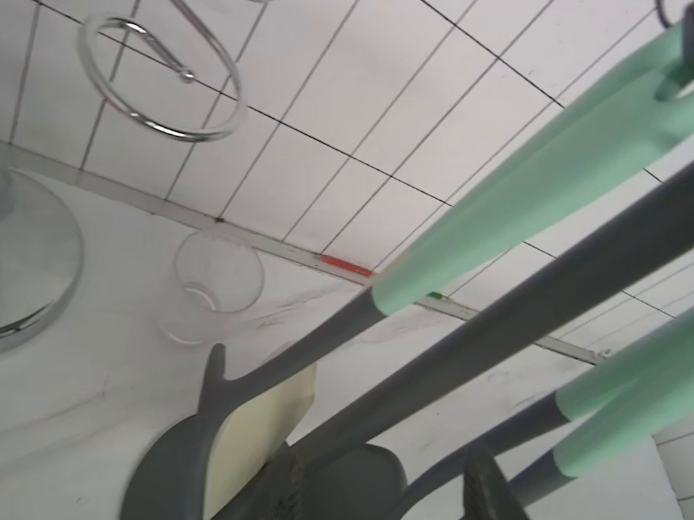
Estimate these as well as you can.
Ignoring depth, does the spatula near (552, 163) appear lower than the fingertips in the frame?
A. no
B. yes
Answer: A. no
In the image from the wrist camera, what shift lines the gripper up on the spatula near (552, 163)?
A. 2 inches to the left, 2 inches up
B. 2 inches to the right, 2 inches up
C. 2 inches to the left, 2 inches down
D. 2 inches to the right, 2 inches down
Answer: B. 2 inches to the right, 2 inches up
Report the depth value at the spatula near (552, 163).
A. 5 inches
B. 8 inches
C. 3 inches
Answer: A. 5 inches
